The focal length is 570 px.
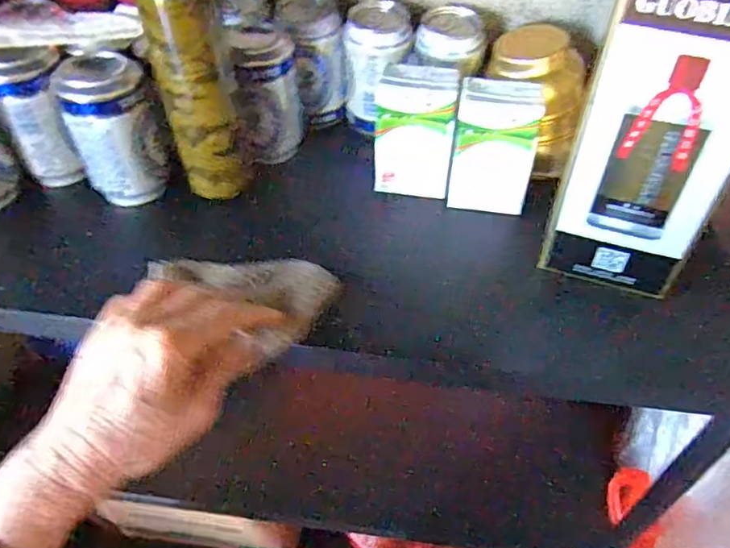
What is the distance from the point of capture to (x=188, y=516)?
84.2cm

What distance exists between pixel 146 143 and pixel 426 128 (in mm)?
233

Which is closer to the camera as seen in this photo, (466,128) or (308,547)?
(466,128)

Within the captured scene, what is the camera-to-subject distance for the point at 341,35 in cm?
52.2

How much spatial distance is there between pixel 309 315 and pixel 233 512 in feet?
1.879

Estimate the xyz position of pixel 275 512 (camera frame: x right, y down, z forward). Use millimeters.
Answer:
(-136, 365, 875)

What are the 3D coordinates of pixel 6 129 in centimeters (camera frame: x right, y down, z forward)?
(-28.8, -11.7, 48.6)

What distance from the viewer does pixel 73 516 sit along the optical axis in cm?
32.6

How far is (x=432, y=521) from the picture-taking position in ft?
2.717

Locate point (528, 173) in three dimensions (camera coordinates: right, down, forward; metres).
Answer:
(0.141, -0.086, 0.477)

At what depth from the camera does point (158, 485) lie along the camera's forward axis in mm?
820

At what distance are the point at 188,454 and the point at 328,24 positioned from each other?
2.029ft

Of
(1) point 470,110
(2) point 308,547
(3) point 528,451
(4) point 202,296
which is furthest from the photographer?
(2) point 308,547

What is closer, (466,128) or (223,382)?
(223,382)

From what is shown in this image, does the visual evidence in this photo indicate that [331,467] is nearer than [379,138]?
No

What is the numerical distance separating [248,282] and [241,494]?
1.814ft

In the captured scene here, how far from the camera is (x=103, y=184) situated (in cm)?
49.8

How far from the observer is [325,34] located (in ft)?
1.686

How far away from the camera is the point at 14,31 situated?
1.610 ft

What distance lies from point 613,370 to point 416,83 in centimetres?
48.3

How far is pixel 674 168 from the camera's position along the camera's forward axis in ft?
1.166

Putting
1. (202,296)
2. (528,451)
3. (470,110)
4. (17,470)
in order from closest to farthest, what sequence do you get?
(17,470) < (202,296) < (470,110) < (528,451)

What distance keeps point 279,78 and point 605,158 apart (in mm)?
289
